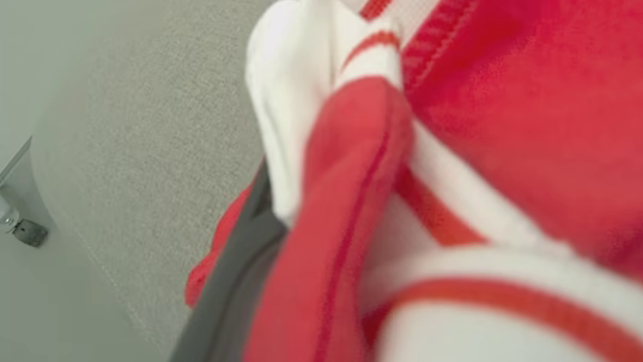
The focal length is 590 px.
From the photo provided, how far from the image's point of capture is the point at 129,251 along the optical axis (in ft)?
1.256

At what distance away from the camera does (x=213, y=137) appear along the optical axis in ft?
1.164

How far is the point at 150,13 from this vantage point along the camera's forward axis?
529 mm

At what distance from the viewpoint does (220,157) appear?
340mm

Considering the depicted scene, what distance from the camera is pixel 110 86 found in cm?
52.1

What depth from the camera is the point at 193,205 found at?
34.6 centimetres

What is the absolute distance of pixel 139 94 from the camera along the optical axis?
464 mm

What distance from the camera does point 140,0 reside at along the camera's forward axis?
556 mm

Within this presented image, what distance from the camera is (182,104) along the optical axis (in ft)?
1.319
